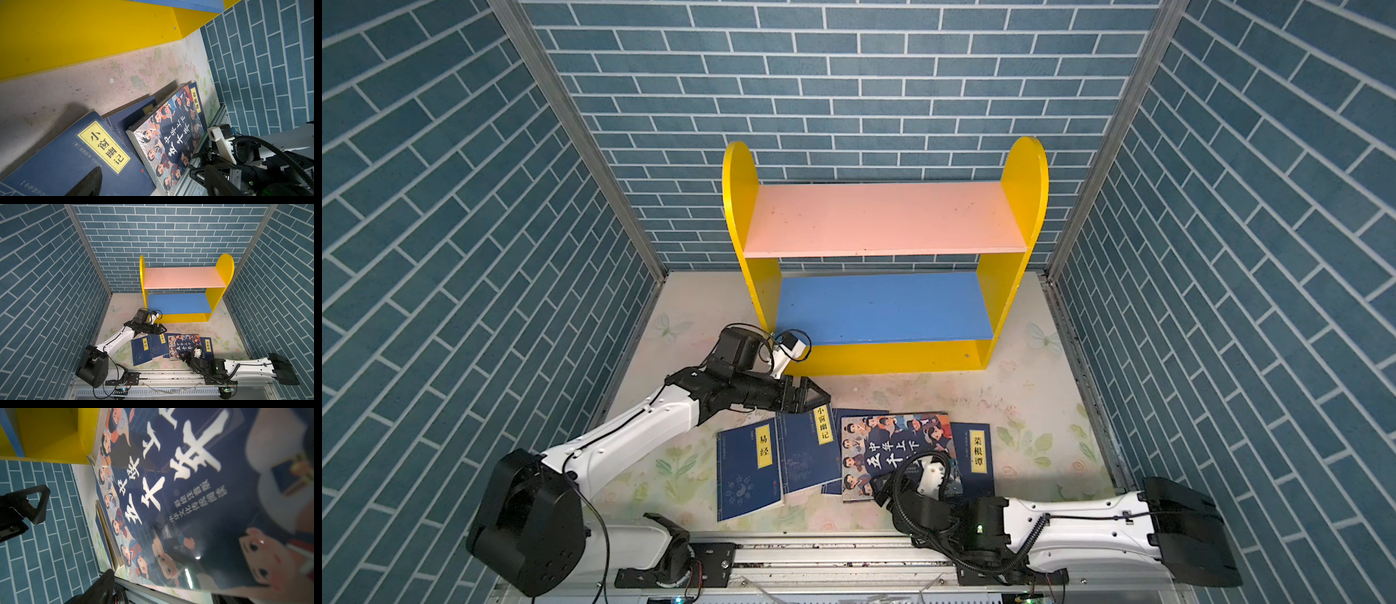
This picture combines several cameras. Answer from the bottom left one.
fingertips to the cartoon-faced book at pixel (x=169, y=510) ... 0.054 metres
